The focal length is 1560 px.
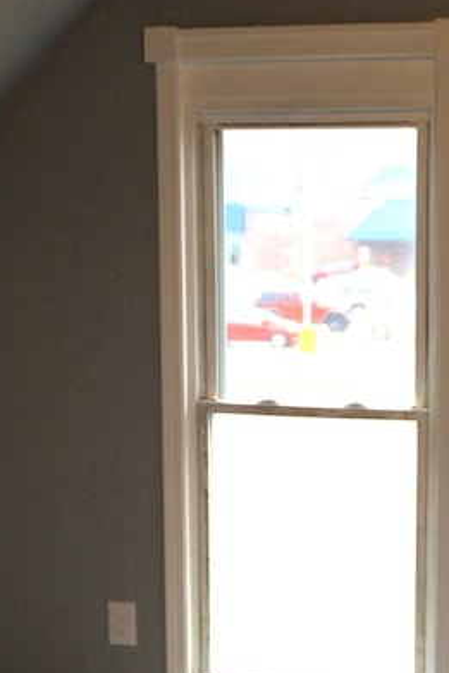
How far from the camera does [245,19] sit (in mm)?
3860

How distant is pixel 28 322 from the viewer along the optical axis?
4.09 metres

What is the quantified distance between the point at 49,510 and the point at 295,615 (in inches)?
28.0

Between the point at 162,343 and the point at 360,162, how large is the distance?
0.67 metres

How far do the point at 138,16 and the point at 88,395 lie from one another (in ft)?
3.17

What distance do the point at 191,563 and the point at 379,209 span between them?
3.43ft

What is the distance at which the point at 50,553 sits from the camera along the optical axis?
415cm

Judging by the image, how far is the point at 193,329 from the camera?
4013 millimetres

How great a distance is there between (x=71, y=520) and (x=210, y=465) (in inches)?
15.8

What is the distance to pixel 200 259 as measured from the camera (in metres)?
4.01

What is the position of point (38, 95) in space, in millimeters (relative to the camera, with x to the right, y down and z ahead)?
(-471, -609, 4006)

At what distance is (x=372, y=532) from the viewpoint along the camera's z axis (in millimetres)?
3994

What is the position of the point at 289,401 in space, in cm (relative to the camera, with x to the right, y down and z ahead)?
(17, 17, 402)

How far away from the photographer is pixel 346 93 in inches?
151

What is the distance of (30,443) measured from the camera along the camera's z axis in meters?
4.13

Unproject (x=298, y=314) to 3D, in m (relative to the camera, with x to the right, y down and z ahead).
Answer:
(0.19, -0.06, 3.98)

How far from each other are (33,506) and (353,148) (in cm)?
126

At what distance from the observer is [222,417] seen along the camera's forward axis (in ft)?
13.3
